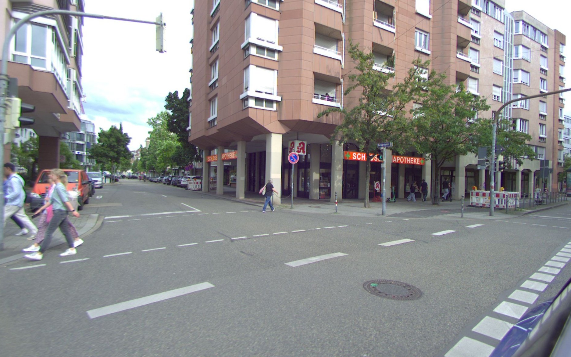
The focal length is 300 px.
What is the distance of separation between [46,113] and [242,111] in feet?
38.2

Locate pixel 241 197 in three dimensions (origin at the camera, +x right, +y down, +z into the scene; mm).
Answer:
(-3281, 1377, 22653)

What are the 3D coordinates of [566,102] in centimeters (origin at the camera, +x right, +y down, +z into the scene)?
(3677, -963, 4008)

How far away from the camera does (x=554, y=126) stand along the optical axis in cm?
3836

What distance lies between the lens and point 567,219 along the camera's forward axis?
14.4 meters

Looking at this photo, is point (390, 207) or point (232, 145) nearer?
point (390, 207)

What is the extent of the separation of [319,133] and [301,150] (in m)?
1.72

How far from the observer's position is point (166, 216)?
1156 cm

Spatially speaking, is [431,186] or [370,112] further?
[431,186]

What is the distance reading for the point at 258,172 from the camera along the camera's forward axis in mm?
31831

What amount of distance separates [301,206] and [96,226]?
1063 cm

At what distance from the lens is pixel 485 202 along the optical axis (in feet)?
66.9

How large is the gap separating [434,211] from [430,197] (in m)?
10.1

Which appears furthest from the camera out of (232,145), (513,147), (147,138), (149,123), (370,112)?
(147,138)

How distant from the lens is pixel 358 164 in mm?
25616

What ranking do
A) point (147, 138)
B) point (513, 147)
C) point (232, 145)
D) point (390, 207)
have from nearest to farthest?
point (390, 207) < point (513, 147) < point (232, 145) < point (147, 138)

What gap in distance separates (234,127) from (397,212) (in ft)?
38.8

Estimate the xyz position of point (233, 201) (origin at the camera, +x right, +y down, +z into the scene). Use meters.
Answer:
(-3.48, 1.52, 20.37)

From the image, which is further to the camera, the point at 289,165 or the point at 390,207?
the point at 289,165

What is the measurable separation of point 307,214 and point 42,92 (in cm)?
1291

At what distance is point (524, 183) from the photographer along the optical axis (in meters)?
34.6

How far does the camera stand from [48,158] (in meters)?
24.2

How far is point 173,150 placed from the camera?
55.1 meters
